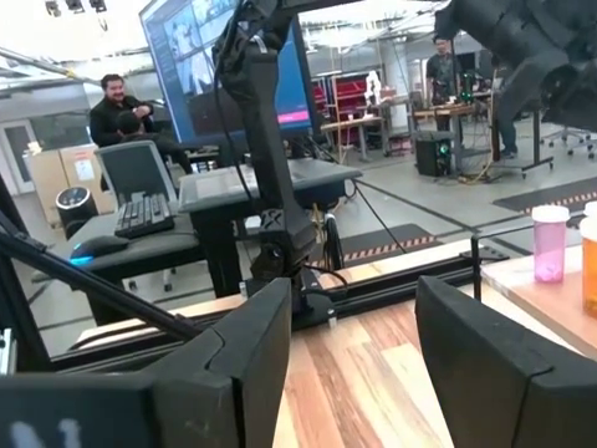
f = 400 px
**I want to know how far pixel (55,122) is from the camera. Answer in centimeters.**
It's roughly 461.9 centimeters from the lens.

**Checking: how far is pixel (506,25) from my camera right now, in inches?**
Its depth is about 13.4 inches.

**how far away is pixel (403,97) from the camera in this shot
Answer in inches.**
That's 200.7 inches.

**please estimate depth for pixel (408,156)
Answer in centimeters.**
Close to 556.3 centimeters.

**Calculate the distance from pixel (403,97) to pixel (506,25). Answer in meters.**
roughly 5.109 meters

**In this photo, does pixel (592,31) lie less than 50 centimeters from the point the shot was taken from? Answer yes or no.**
Yes.

